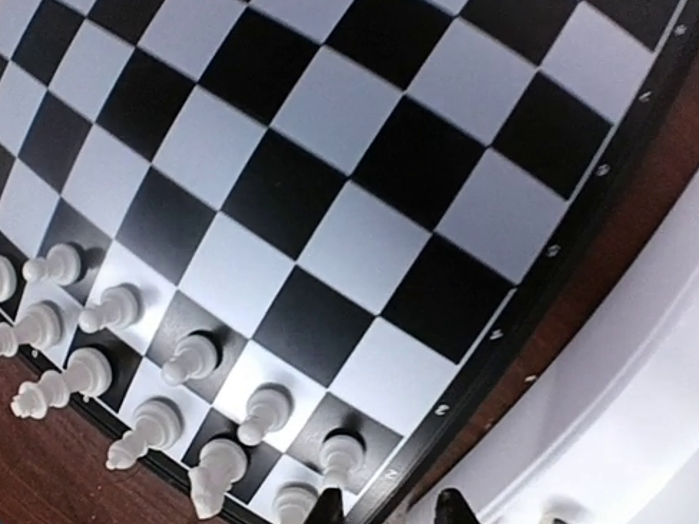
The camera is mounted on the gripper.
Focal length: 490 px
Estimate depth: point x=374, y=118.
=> 149 mm.
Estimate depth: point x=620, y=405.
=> 162 mm.
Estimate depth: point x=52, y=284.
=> 172 mm.
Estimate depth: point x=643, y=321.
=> 128 mm.
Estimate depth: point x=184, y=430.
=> 171 mm.
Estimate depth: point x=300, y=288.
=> 158 mm.
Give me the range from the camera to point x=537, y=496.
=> 170 mm.
